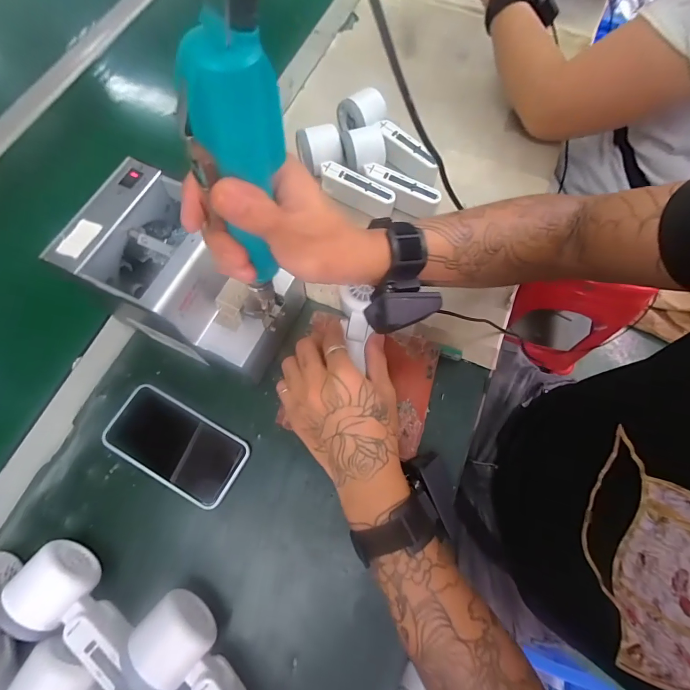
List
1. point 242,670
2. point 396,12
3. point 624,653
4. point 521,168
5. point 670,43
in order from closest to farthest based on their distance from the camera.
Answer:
1. point 624,653
2. point 242,670
3. point 670,43
4. point 521,168
5. point 396,12

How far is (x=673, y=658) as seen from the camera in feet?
0.73

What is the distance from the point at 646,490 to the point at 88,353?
0.55 meters

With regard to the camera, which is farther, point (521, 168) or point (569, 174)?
point (569, 174)

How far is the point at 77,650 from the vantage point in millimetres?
296

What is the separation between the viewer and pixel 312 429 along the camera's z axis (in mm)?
315

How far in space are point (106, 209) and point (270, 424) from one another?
256 mm

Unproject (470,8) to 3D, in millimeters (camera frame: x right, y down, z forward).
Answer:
(214, -575, 631)

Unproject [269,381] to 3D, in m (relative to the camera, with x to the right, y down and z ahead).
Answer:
(-0.086, 0.042, 0.423)

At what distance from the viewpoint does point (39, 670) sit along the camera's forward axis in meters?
0.30

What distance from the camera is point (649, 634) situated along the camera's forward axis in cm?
24.1

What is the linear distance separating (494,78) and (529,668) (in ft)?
2.35

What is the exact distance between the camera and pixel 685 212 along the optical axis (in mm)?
269

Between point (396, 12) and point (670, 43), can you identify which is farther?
point (396, 12)

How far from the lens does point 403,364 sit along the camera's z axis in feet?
1.28

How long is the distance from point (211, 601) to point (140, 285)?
0.31m

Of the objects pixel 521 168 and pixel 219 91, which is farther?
pixel 521 168

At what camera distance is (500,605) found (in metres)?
0.46

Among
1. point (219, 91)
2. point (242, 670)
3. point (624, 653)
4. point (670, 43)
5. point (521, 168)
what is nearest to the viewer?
point (219, 91)

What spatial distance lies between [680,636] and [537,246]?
0.946 ft

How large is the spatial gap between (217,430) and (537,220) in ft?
1.23

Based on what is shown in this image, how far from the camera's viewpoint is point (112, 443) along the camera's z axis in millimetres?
387

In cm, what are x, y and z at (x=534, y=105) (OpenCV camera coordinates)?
(24.4, -30.9, 47.6)
